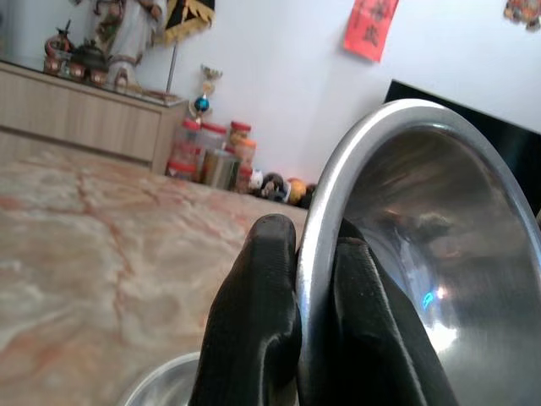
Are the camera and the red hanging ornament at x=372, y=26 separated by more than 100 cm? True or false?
True.
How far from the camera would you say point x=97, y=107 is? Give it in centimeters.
Approx. 96.5 cm.
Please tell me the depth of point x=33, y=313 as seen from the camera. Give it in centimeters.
Approx. 35.1 cm.
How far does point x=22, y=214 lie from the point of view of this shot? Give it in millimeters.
Approx. 530 mm.
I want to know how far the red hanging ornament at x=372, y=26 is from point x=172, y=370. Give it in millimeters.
Approx. 1663 mm.
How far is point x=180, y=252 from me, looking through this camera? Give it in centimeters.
Approx. 56.0 cm.
